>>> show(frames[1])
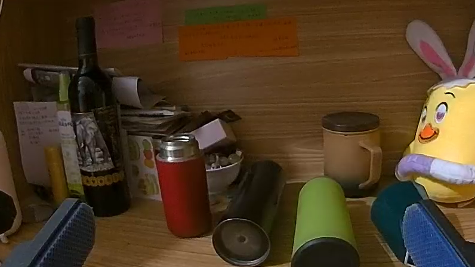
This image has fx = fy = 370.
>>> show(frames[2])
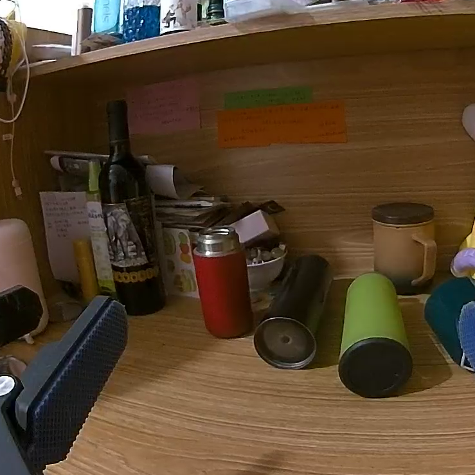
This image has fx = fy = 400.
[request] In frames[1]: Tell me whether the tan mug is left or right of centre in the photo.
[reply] Right.
